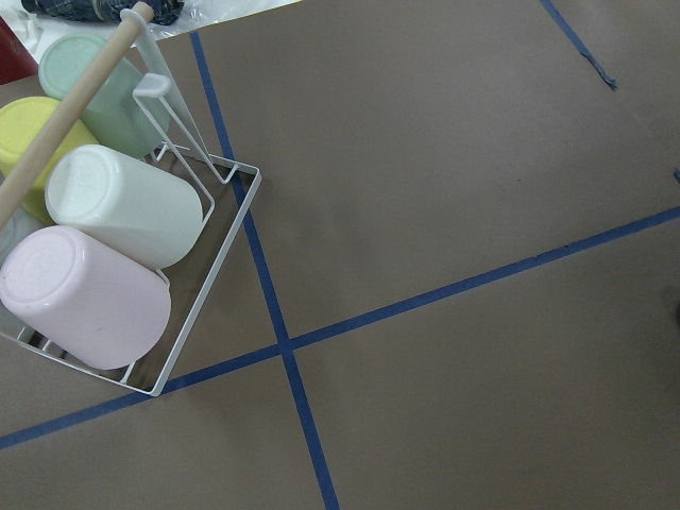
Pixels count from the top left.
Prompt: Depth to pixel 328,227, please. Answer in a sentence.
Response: Pixel 328,227 sits about 46.6 centimeters away.

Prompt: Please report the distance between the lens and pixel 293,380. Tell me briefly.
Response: Close to 41.0 centimeters.

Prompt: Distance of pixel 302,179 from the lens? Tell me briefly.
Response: 49.0 centimeters.

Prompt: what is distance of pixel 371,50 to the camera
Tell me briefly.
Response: Around 55.5 centimeters.

